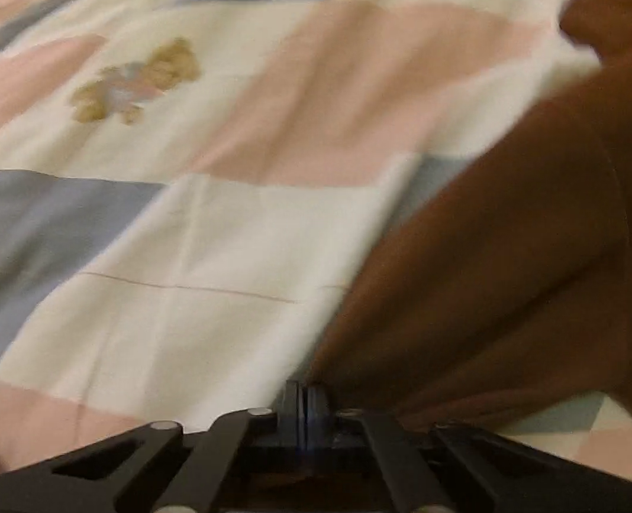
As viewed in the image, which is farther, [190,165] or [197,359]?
[190,165]

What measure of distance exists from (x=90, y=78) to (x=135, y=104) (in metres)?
0.045

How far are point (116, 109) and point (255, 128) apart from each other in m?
0.086

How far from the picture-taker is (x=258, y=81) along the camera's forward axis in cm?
22.0

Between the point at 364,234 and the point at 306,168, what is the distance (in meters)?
0.048

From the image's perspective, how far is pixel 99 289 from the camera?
185mm

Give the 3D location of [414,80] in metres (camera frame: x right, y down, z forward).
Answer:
(0.049, -0.088, 0.203)

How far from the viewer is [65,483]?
6.1cm

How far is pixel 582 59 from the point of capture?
167mm

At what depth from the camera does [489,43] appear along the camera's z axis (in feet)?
0.650

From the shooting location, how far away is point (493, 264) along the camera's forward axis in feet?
0.431

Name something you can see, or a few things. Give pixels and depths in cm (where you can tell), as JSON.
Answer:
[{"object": "brown garment", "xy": [580, 237]}, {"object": "patchwork bedspread", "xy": [173, 155], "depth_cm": 21.5}]

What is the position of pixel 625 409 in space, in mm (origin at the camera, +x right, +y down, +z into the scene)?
(121, 57, 132)

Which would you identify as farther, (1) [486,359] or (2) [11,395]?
(2) [11,395]

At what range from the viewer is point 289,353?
0.165 m

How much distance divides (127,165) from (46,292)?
7.8cm

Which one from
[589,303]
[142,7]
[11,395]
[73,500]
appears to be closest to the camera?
[73,500]

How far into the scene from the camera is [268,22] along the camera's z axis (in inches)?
8.93
